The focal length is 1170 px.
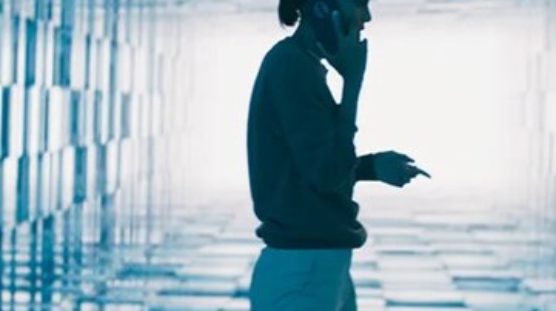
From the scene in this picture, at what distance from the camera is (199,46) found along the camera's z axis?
444 cm

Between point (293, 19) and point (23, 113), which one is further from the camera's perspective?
point (23, 113)

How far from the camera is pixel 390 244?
219 inches

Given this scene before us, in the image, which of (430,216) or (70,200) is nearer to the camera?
(70,200)

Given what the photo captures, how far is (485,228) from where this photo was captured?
6431 millimetres

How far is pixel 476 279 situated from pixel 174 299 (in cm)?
144

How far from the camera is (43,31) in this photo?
422 centimetres

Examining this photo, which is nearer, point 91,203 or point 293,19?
point 293,19

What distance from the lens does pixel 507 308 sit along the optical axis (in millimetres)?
4061

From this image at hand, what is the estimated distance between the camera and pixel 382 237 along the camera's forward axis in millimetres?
5295

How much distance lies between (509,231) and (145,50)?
2309 millimetres

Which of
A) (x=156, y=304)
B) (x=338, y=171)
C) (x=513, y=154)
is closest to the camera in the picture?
(x=338, y=171)

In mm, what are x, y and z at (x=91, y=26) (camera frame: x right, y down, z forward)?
(-707, -488, 4438)

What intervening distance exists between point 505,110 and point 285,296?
2.72 metres

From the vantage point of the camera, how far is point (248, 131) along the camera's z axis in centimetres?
228

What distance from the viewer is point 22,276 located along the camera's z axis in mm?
4059

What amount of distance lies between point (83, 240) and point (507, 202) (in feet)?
9.65

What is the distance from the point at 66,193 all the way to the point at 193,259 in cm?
96

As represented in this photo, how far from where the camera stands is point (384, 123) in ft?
13.9

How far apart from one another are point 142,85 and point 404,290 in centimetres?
139

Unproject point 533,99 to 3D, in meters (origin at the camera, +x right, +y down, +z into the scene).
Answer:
(1.15, -0.25, 5.28)

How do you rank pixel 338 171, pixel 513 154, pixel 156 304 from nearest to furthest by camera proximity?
1. pixel 338 171
2. pixel 156 304
3. pixel 513 154

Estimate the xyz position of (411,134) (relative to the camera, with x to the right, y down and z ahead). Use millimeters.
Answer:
(487, -76, 4263)
